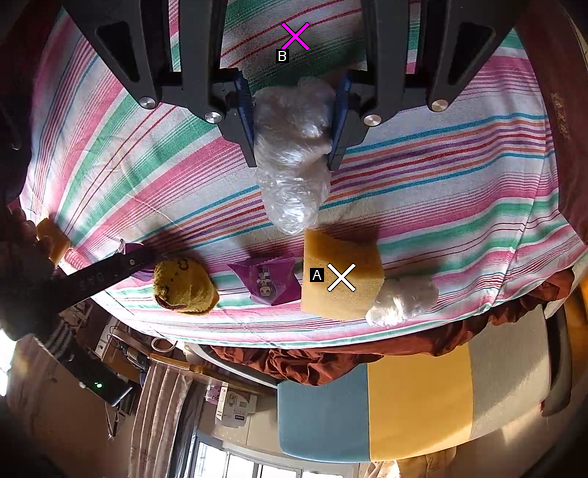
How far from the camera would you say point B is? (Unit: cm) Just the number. 7.9
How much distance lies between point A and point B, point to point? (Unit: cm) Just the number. 13.7
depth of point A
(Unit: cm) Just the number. 13.7
